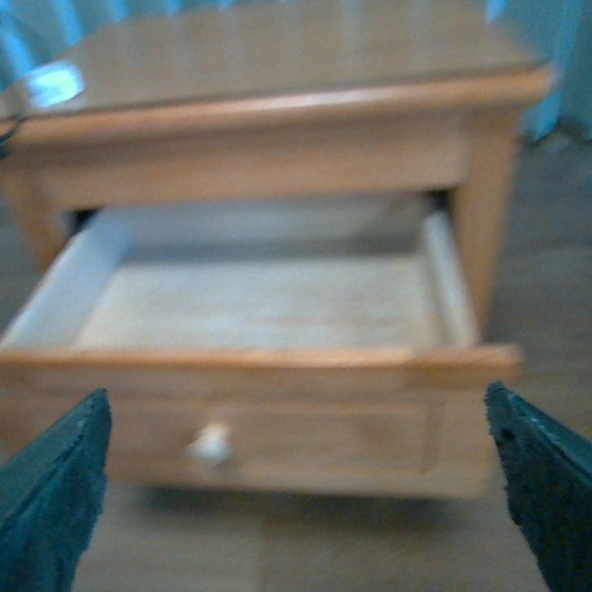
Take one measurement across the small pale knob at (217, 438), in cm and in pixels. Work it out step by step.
Physical size ≈ 2.9 cm
Opposite edges: (202, 460), (228, 424)
Size in pixels = √((228 - 202)² + (460 - 424)²) = 44 px
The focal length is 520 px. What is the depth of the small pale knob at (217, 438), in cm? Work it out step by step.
Depth = focal length × physical size / size in pixels = 520 × 2.9 / 44 = 34.3 cm
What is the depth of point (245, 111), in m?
0.401
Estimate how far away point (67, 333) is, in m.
0.489
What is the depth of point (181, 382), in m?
0.332
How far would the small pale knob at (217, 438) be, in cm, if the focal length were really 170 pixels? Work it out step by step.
Depth = focal length × physical size / size in pixels = 170 × 2.9 / 44 = 11.2 cm
